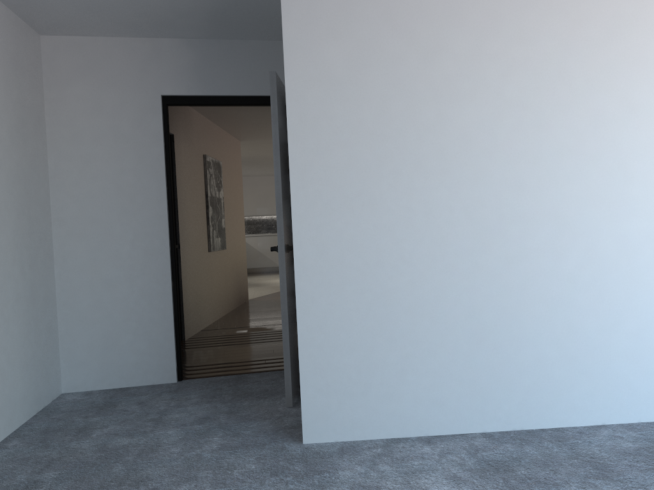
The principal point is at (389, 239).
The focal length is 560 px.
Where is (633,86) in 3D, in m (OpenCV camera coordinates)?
(1.25, -0.78, 2.87)

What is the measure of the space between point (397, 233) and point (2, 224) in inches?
89.5

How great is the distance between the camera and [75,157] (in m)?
3.94

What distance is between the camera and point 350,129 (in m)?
2.80

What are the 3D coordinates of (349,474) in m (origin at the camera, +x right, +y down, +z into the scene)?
(-0.17, 1.03, 2.45)

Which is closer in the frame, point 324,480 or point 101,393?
point 324,480

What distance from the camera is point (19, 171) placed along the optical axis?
345 cm

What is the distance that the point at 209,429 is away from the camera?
10.2 ft

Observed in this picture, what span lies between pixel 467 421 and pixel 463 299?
2.05 feet

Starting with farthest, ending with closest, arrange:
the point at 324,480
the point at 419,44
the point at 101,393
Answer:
the point at 101,393 → the point at 419,44 → the point at 324,480

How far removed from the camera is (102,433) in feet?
10.2

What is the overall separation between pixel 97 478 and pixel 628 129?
3041 mm

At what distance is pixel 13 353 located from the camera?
3251 mm

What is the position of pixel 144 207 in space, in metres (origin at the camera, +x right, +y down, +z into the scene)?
(-1.76, -0.23, 4.04)

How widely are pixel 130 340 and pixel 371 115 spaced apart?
254 cm

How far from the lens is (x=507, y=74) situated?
2832mm

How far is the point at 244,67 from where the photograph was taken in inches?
164

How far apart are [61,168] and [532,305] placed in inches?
130

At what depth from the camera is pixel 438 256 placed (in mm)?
2836

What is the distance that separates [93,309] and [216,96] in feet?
5.80

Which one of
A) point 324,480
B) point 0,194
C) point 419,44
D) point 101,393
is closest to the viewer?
point 324,480

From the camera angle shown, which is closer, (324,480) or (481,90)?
(324,480)
